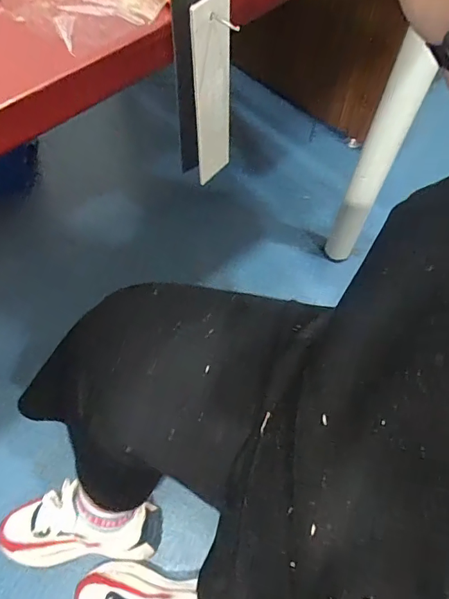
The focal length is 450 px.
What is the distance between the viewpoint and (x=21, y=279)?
110.0cm

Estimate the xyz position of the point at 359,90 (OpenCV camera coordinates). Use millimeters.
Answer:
(273, -426, 943)

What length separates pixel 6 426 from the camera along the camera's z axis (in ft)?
2.879

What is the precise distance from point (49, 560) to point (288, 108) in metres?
1.255

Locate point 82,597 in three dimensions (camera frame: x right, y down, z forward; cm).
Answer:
(-22.7, 47.5, 68.9)

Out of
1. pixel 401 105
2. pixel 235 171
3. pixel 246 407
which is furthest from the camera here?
pixel 235 171

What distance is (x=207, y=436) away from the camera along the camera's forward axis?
41.7cm

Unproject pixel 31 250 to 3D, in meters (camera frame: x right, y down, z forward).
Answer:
(-0.495, -0.121, 1.113)

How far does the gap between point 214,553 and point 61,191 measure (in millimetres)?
996

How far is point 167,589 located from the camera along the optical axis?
0.682 meters

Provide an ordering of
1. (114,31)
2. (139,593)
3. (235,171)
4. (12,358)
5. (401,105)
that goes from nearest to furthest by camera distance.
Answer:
(114,31), (139,593), (401,105), (12,358), (235,171)

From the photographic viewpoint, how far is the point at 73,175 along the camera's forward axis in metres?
1.128

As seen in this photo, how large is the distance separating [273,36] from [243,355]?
60.7 centimetres

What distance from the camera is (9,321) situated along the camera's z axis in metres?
1.049

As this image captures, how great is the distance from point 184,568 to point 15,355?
586 millimetres

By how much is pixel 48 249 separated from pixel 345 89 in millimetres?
791

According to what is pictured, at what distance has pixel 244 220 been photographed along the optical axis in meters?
1.205

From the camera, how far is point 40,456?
0.862 meters

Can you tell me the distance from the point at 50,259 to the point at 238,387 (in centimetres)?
89.1

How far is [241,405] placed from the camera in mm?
411

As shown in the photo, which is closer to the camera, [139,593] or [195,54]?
[195,54]

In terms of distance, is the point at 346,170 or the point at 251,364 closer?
the point at 251,364
